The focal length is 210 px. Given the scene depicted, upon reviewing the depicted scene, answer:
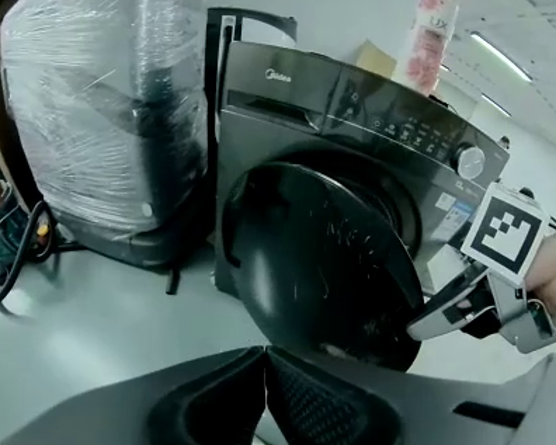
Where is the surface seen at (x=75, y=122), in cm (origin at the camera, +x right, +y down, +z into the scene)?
(-56.6, -30.8, 42.8)

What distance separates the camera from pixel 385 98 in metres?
0.32

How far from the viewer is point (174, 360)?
60.8cm

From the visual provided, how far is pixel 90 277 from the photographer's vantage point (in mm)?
717

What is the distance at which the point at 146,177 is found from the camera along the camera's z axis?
2.005ft

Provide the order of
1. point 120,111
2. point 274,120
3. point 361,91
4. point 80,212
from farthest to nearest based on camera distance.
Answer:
1. point 80,212
2. point 120,111
3. point 274,120
4. point 361,91

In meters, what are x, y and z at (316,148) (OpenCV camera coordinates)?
(0.075, -0.144, 0.403)

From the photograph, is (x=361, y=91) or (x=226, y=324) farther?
(x=226, y=324)

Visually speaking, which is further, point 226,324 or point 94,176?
point 226,324

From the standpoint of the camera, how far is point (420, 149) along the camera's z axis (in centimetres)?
35.2

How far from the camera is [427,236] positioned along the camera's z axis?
0.45 meters

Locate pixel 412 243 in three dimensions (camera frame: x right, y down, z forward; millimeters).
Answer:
(324, 44, 470)

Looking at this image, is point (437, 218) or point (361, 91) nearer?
point (361, 91)

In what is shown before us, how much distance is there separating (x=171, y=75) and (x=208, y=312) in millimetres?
857

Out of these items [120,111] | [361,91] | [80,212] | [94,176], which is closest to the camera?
[361,91]

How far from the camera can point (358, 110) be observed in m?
0.34

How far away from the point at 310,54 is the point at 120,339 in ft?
3.30

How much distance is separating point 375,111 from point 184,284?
892 mm

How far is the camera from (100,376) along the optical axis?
0.47 m

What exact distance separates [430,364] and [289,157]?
1567 millimetres

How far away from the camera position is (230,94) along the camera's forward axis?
38.6cm

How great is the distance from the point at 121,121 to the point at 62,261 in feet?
2.62

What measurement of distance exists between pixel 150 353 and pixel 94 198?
598 millimetres
